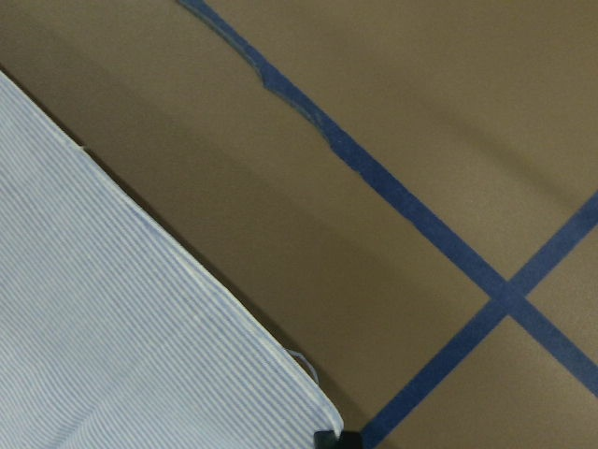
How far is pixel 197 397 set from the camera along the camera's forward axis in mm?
189

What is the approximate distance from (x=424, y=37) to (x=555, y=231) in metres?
0.101

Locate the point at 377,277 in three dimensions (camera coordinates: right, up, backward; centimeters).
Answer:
(3.5, -2.4, -19.2)

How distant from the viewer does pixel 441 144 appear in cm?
18.8

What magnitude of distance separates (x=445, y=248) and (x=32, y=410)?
0.206 metres

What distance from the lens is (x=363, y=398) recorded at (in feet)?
0.641

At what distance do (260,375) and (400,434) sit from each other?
71 millimetres

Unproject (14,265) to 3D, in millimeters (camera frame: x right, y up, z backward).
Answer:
(-134, -20, -202)

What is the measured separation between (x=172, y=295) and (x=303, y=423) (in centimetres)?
7.8

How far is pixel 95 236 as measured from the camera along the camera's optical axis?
198 millimetres

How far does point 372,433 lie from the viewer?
0.643 feet

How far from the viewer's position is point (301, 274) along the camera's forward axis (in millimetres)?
195

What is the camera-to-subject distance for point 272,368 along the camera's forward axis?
0.595 ft

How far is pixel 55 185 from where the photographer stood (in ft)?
0.652

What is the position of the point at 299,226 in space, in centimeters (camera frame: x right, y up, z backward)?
(0.0, -0.2, -19.4)

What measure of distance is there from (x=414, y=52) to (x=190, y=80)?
10.0 cm

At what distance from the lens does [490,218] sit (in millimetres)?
188

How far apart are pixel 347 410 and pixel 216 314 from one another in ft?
0.242
